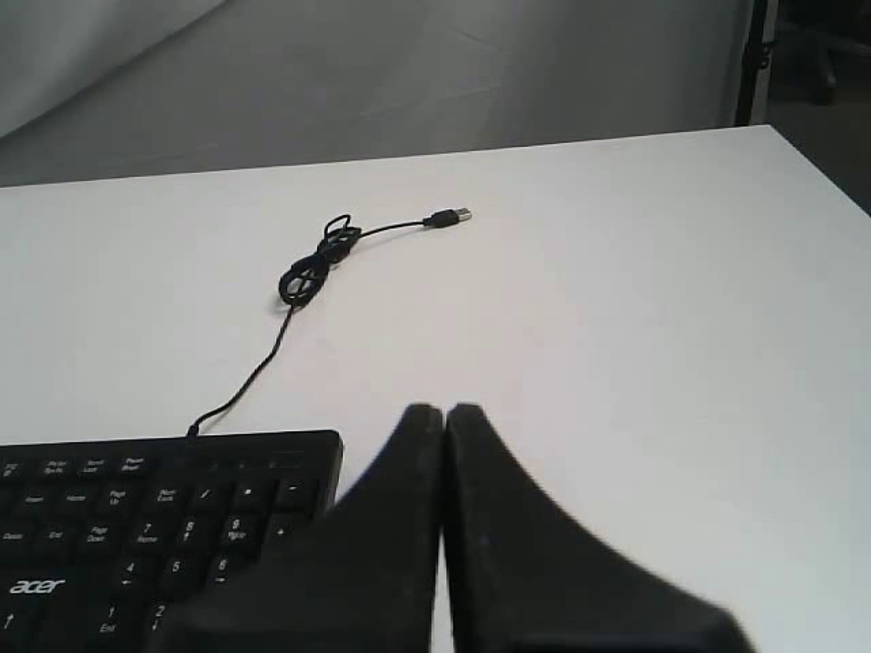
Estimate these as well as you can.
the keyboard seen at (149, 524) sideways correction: 12.0 cm left
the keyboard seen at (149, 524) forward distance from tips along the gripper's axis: 13.4 cm
